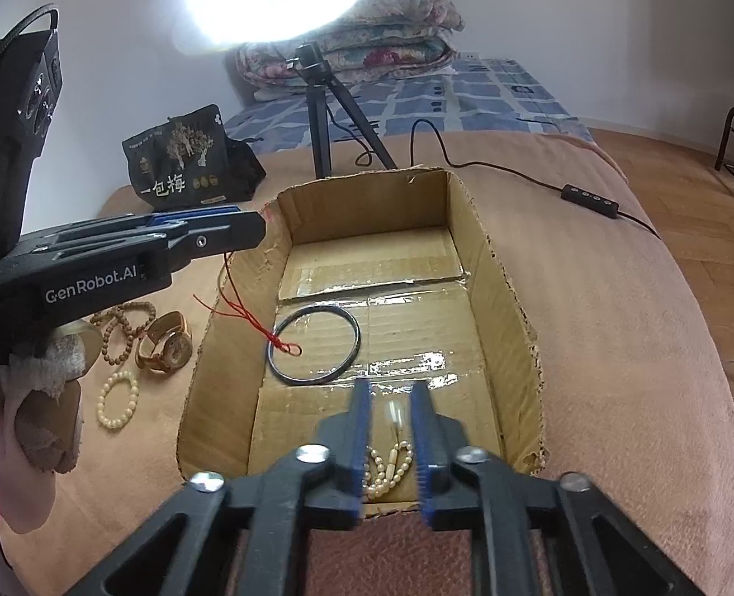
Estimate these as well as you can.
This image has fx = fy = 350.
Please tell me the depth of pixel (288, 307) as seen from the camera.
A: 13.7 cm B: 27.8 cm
B
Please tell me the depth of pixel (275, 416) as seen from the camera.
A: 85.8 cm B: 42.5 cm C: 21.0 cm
C
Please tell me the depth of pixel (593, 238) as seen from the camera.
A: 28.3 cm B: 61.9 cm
A
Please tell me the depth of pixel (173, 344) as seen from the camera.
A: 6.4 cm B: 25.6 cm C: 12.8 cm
B
